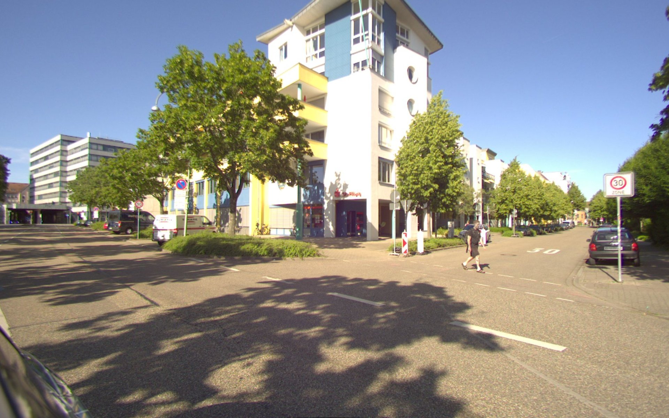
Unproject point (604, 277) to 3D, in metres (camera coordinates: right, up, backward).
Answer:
(8.52, -2.08, -10.77)

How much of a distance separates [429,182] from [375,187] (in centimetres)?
557

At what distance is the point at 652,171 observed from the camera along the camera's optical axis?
61.0ft

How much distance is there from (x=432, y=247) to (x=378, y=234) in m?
6.50

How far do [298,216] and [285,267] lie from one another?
14.1m

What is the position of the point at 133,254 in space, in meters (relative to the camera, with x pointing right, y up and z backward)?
(-9.35, -2.19, -16.63)

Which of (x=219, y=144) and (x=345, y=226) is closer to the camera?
(x=219, y=144)

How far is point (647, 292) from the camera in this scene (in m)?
8.20

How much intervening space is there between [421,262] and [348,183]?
1334 centimetres

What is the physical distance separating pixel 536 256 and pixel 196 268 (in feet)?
52.0

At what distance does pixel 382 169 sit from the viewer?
27.5 m

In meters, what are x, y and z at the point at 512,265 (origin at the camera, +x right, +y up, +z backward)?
(7.14, -2.19, -13.56)

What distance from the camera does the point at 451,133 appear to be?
21047mm

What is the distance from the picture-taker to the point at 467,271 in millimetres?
11600

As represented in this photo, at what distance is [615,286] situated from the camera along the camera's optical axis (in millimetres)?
8957

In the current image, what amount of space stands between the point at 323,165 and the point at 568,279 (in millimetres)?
20498

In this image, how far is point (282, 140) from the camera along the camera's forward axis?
18.4 m

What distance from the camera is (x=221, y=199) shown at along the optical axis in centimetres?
3774

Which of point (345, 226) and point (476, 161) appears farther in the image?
point (476, 161)

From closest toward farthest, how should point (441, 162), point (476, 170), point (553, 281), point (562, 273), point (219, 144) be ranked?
point (553, 281), point (562, 273), point (219, 144), point (441, 162), point (476, 170)

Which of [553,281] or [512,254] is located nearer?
[553,281]

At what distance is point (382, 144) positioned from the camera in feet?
91.6

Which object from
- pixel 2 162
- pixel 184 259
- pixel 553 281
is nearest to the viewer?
pixel 553 281
